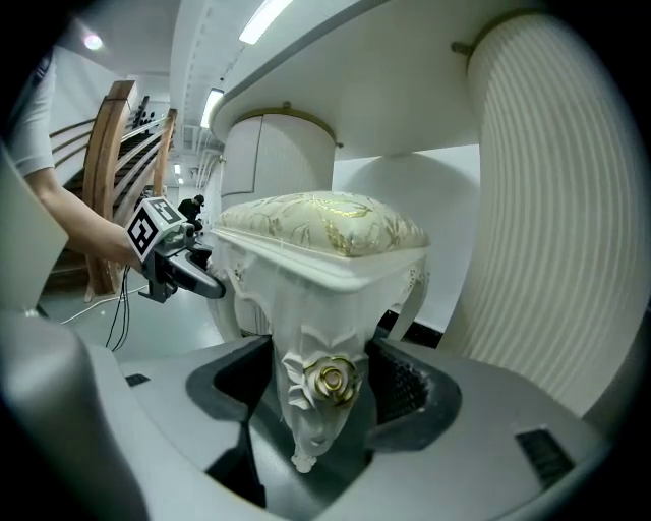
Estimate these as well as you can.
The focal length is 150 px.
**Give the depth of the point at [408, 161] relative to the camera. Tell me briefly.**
About 50.0 cm.

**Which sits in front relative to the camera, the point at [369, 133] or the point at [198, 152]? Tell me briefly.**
The point at [369, 133], by the look of it.

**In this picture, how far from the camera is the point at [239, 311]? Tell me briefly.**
44.0 cm.

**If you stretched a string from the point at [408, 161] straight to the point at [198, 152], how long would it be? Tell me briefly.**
Roughly 517.6 cm.

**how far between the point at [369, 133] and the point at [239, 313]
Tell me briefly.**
~73.0 cm

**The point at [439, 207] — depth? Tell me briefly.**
About 44.9 cm from the camera.

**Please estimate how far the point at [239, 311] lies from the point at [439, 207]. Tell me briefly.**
It comes to 76.2 cm.

